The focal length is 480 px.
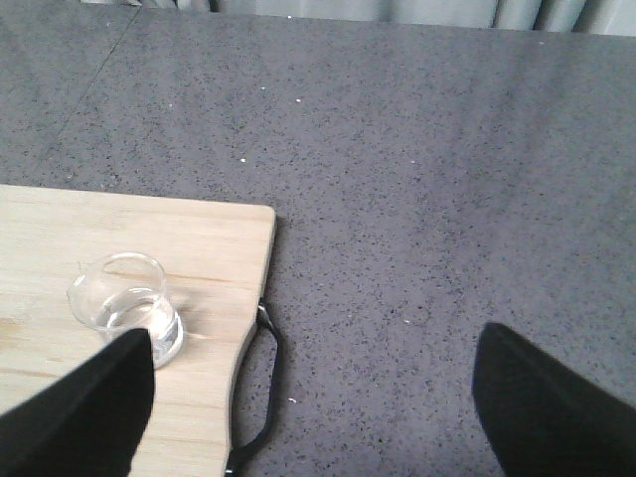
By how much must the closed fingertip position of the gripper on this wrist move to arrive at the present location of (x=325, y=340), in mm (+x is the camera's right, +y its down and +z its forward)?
(2, 44, 212)

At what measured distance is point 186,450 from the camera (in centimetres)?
26.6

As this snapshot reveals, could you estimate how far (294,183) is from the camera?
0.423m

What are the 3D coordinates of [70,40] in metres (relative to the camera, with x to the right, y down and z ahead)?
(-0.287, -0.214, 0.560)

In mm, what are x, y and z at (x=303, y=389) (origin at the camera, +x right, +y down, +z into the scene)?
(-11, 101, 307)

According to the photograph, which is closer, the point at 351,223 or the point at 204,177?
the point at 351,223

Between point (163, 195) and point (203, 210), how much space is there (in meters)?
0.055

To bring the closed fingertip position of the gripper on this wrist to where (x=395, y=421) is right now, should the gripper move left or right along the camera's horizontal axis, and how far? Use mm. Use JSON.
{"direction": "right", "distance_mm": 44}

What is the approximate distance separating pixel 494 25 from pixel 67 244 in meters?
0.529

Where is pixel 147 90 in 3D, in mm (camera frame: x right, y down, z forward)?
(-179, -141, 503)

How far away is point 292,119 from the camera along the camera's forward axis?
478 mm

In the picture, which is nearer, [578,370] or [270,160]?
[578,370]

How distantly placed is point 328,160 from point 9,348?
27.8cm

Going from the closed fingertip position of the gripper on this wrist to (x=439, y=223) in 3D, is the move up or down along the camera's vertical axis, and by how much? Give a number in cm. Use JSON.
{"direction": "up", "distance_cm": 3.6}

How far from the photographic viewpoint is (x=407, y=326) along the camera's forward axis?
0.337 metres

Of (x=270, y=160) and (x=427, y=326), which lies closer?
(x=427, y=326)

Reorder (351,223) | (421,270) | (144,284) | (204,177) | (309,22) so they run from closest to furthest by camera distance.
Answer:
(144,284) < (421,270) < (351,223) < (204,177) < (309,22)

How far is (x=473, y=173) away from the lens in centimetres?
43.4

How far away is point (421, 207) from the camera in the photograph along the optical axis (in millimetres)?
408

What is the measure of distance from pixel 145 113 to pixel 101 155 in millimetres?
65

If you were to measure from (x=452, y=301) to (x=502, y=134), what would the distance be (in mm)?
201

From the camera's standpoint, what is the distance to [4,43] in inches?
21.81

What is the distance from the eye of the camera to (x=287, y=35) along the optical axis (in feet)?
1.891

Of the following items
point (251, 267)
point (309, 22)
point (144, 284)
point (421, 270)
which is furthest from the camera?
point (309, 22)

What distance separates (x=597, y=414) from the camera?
0.077 meters

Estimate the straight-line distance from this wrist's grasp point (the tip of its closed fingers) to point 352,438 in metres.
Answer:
0.196

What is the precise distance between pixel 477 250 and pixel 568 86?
25.8cm
